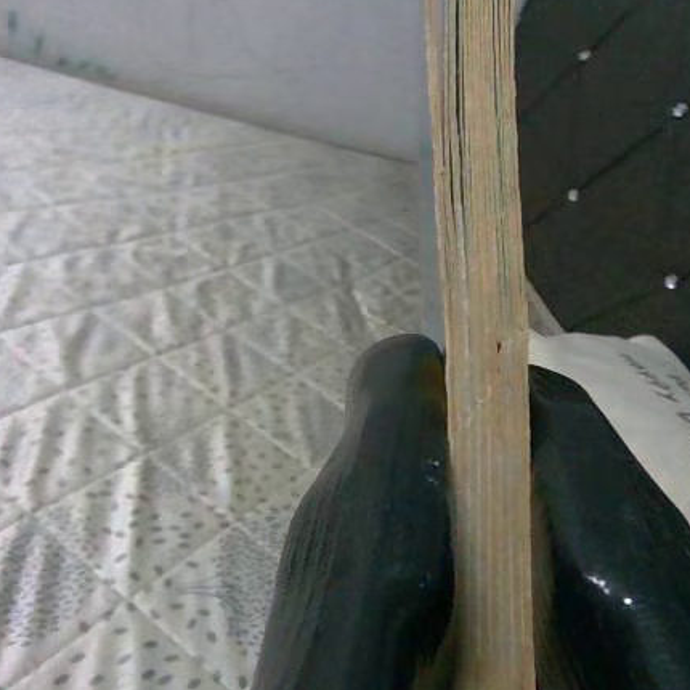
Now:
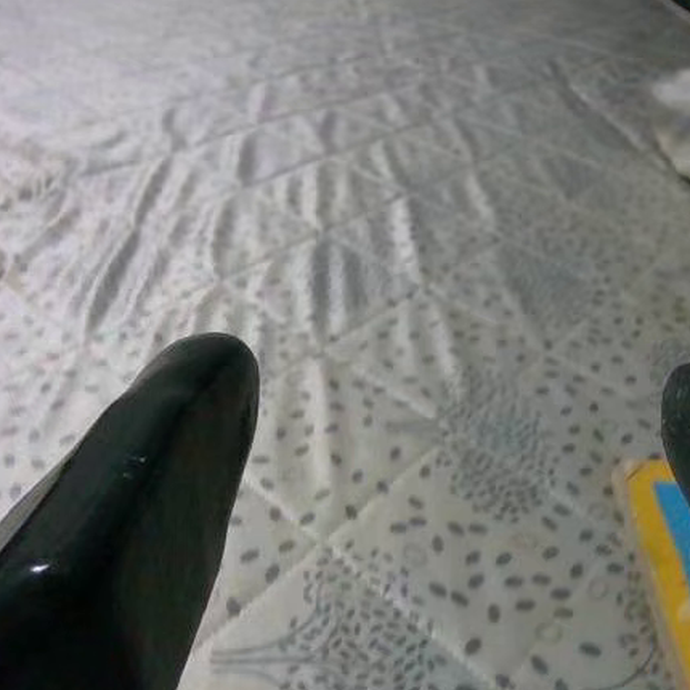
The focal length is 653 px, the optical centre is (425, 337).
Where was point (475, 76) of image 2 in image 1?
[262, 275]
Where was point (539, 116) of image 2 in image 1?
[313, 339]
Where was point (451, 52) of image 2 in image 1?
[246, 236]
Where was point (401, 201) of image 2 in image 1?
[135, 463]
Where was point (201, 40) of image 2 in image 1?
out of view
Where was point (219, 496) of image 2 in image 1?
on the gripper
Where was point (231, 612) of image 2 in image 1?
out of view
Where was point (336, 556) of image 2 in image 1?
out of view
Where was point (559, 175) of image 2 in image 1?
[312, 427]
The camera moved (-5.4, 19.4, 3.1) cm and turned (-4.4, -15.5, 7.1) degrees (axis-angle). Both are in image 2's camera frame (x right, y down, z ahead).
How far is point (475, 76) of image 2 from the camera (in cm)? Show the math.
Match in image 1: (262, 275)
Lens distortion: small
With the camera's turn undone = (262, 275) rotated by (4.4, 15.5, -7.1) degrees = (432, 236)
Parallax in y = 236 - 76 = 160 px
Pixels from centre = 236 - 337 = -101 px
Depth = (focal length * move down - pixels from centre * move ahead) / parallax = (653 * 19.4 - (-101) * 3.1) / 160 = (12668.2 - (-313.1)) / 160 = 12981.3 / 160 = 81.1 cm
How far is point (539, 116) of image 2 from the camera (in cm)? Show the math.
Match in image 1: (313, 339)
Lens distortion: small
With the camera's turn undone = (313, 339) rotated by (4.4, 15.5, -7.1) degrees = (489, 292)
Parallax in y = 292 - 116 = 176 px
Pixels from centre = 292 - 337 = -45 px
Depth = (focal length * move down - pixels from centre * move ahead) / parallax = (653 * 19.4 - (-45) * 3.1) / 176 = (12668.2 - (-139.5)) / 176 = 12807.7 / 176 = 72.8 cm
